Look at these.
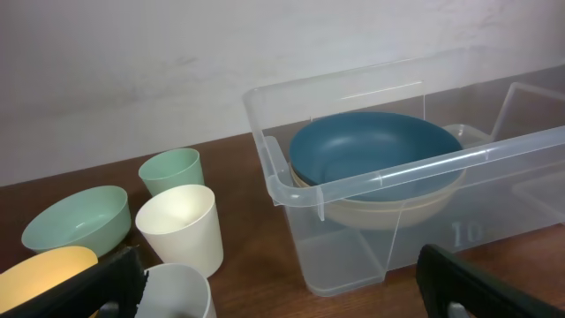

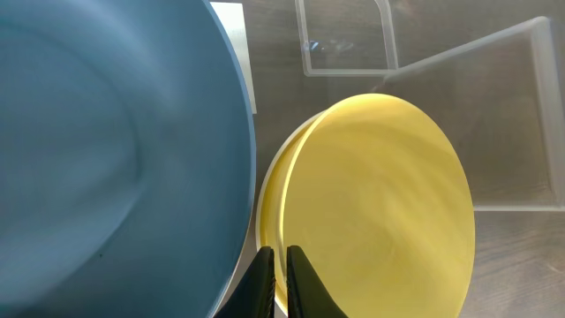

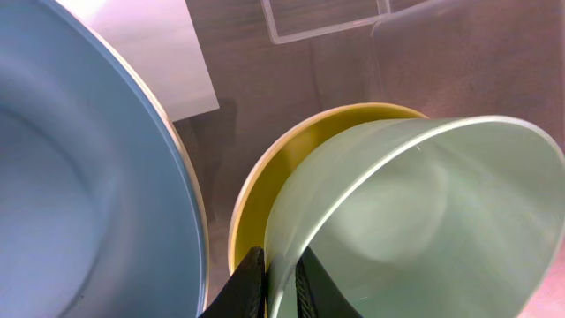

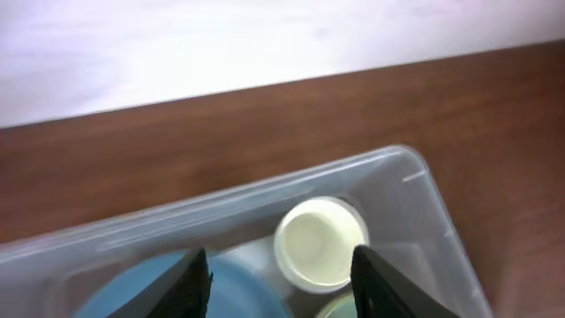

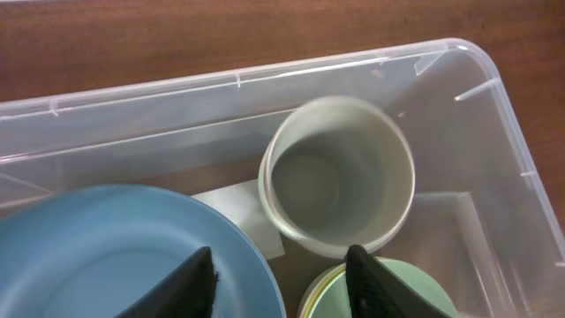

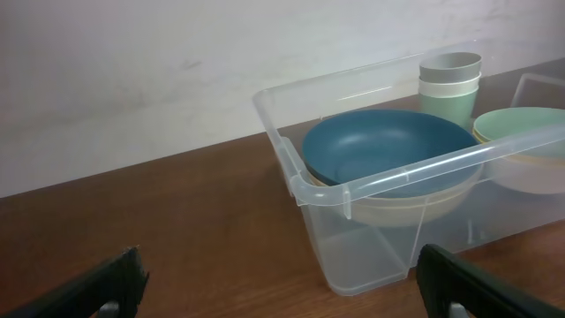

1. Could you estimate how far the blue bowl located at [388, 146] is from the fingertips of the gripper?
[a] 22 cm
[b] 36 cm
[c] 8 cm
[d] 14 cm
b
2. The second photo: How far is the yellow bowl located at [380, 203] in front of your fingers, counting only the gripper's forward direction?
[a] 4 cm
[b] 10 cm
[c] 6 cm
c
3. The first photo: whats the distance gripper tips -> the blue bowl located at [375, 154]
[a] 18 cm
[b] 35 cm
b
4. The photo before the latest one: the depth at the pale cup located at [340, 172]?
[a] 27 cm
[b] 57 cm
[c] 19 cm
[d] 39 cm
a
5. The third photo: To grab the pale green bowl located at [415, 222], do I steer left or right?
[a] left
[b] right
b
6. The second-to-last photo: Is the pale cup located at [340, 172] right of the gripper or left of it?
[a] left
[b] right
b
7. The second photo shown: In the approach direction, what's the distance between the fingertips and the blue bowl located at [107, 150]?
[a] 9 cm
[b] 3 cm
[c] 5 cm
c
